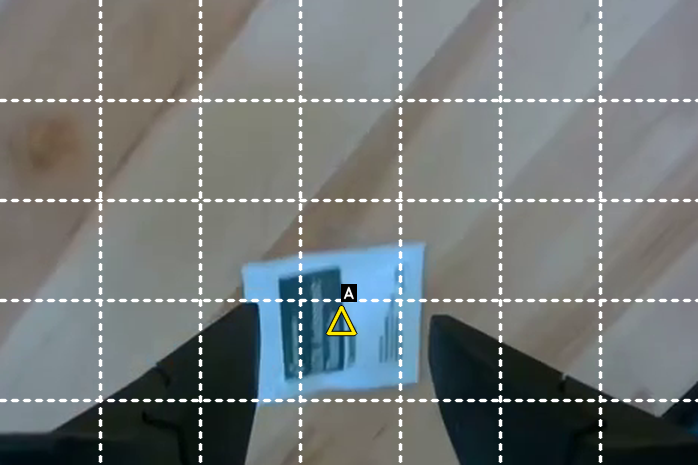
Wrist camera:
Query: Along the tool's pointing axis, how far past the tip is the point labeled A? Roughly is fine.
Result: 4cm
